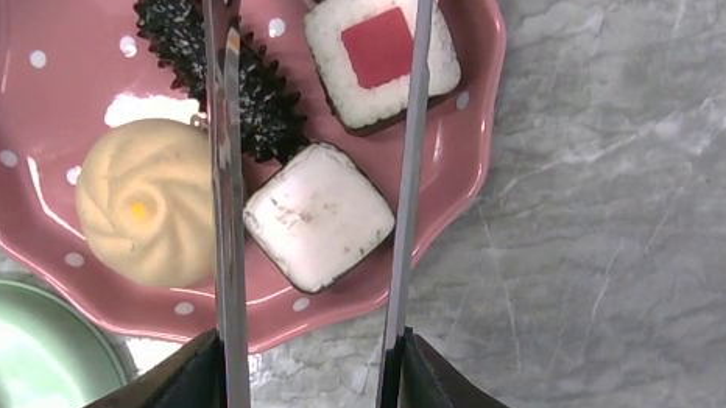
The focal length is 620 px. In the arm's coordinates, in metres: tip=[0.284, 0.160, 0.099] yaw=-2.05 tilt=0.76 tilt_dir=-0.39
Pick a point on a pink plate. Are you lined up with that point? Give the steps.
Pink plate: at (44, 64)
Going straight down, the gripper lands at: (334, 300)
Gap right in the image ≈ -0.108 m
Gap up in the image ≈ 0.085 m
Image right, in the arm's axes = (cos(yaw), sin(yaw)) = (cos(-2.05), sin(-2.05)) = (-0.461, -0.887)
Image up, in the arm's axes = (-sin(yaw), cos(yaw)) = (0.887, -0.461)
Move = gap right × image right + gap up × image up = -0.108 × (-0.461, -0.887) + 0.085 × (0.887, -0.461) = (0.125, 0.057) m
Target = tip + move = (0.284, 0.160) + (0.125, 0.057) = (0.409, 0.217) m
Distance to move = √(0.125² + 0.057²) = 0.137 m
Lined up (within 0.02 m)? 0.137 ≥ 0.02, so no
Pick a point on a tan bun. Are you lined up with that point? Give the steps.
Tan bun: at (144, 184)
Going straight down, the gripper lands at: (334, 300)
Gap right in the image ≈ -0.058 m
Gap up in the image ≈ 0.040 m
Image right, in the arm's axes = (cos(yaw), sin(yaw)) = (cos(-2.05), sin(-2.05)) = (-0.461, -0.887)
Image up, in the arm's axes = (-sin(yaw), cos(yaw)) = (0.887, -0.461)
Move = gap right × image right + gap up × image up = -0.058 × (-0.461, -0.887) + 0.040 × (0.887, -0.461) = (0.062, 0.033) m
Target = tip + move = (0.284, 0.160) + (0.062, 0.033) = (0.346, 0.193) m
Distance to move = √(0.062² + 0.033²) = 0.070 m
Lined up (within 0.02 m)? 0.070 ≥ 0.02, so no
